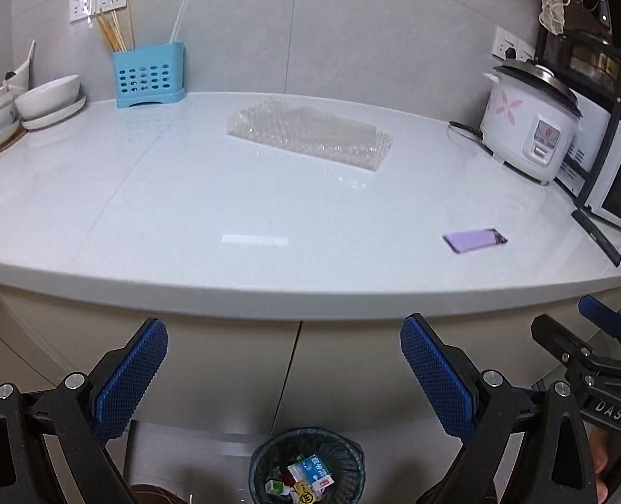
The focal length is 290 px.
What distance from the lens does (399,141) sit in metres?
0.472

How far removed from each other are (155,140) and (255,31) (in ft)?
1.155

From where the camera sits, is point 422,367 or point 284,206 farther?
point 284,206

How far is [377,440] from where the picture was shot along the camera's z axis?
0.835 m

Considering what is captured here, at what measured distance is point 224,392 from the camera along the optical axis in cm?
42.2

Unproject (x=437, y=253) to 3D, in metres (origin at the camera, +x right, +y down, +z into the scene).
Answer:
(0.124, 0.002, 0.264)

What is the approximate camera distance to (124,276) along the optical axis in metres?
0.191

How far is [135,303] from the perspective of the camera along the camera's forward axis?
20.7 cm

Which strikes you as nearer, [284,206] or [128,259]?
[128,259]

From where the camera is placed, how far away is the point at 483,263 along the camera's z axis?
266 mm

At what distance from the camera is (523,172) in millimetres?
528

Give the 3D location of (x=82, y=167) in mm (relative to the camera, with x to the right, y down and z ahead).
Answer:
(-308, -115, 294)

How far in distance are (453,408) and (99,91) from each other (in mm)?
840

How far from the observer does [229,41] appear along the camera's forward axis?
0.495 meters

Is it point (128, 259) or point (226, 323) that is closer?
point (128, 259)

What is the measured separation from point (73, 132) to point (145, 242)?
418 millimetres

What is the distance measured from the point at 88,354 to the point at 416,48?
35.22 inches

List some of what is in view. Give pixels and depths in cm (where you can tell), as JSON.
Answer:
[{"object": "dark mesh bin", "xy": [307, 479]}, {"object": "blue utensil holder", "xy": [147, 76], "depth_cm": 45.1}]
